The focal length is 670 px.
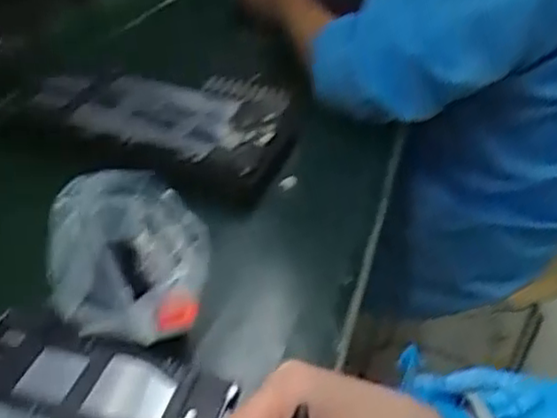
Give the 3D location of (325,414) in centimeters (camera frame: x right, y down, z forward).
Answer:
(1.8, 8.0, 26.3)

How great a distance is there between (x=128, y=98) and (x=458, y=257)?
511 millimetres

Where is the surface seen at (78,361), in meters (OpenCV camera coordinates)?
(-0.111, 0.085, 0.377)

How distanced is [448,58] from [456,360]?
38.31 inches

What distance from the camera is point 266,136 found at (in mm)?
639

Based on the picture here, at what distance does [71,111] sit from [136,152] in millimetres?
80

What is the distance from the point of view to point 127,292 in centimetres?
40.0

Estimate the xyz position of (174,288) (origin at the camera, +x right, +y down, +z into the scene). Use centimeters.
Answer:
(-6.4, 4.8, 41.1)

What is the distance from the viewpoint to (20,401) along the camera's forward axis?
0.352 m

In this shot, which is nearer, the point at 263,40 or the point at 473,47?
the point at 473,47

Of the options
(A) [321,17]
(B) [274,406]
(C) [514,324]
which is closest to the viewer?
(B) [274,406]

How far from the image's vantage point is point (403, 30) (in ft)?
2.272

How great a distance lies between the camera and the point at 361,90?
702mm

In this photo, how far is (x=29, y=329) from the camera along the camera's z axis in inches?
15.51

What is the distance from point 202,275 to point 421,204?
0.566 m

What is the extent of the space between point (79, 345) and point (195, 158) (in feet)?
0.764

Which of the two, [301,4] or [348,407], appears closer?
[348,407]

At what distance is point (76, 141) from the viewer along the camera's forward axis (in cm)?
61.6

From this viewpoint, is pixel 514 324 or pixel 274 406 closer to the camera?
pixel 274 406

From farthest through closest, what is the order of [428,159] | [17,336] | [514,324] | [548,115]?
1. [514,324]
2. [428,159]
3. [548,115]
4. [17,336]

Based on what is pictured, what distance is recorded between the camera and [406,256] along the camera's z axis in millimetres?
962

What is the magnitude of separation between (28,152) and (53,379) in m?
0.337

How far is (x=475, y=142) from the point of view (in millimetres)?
896
